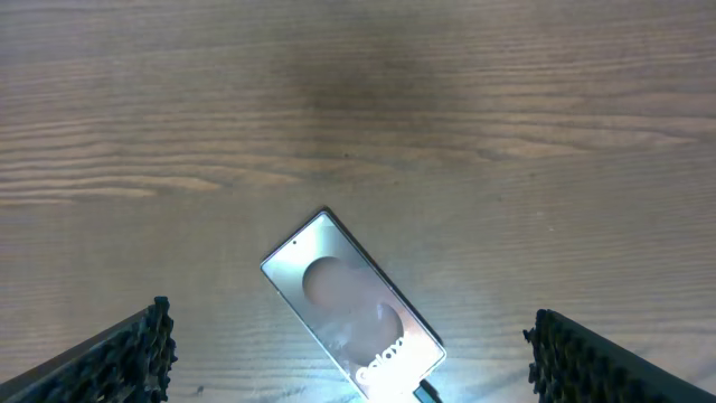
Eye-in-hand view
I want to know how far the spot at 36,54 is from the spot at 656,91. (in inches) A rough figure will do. 24 inches
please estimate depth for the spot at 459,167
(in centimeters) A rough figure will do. 34 centimeters
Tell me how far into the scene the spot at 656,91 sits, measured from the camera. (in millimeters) 347 millimeters
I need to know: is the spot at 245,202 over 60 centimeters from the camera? no
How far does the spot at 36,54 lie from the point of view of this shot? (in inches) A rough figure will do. 14 inches
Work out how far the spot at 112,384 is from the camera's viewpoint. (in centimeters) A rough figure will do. 7 centimeters
